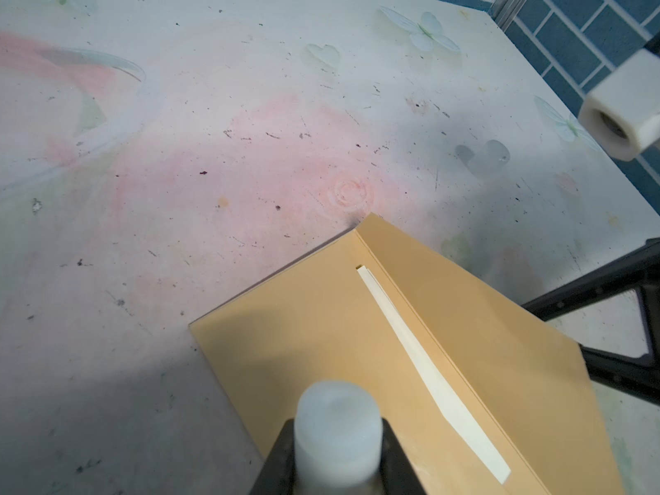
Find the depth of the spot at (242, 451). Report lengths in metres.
0.115 m

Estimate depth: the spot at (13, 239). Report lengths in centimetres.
13.1 cm

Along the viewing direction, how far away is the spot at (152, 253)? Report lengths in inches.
5.7 in

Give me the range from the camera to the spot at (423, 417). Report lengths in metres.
0.142 m

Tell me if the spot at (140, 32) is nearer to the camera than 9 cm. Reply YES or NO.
NO

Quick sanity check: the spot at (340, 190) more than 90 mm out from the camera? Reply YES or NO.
YES

